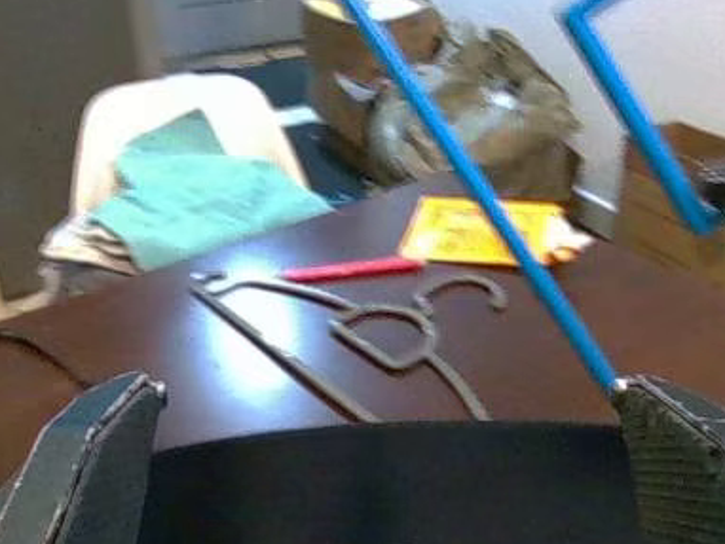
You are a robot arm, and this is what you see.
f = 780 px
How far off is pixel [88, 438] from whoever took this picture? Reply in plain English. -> The z-distance from the camera to pixel [88, 438] is 3.3 in.
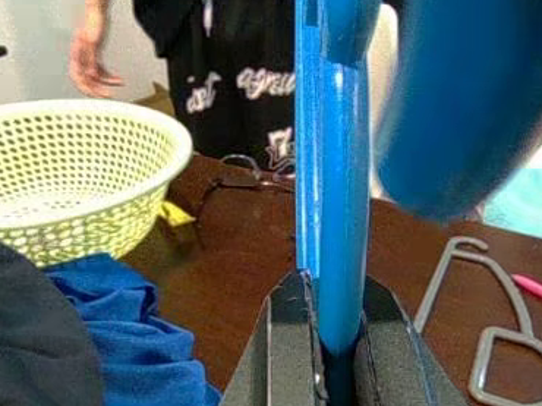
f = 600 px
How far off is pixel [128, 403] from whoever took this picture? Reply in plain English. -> The z-distance from the camera to pixel [128, 403] is 12.1 in.
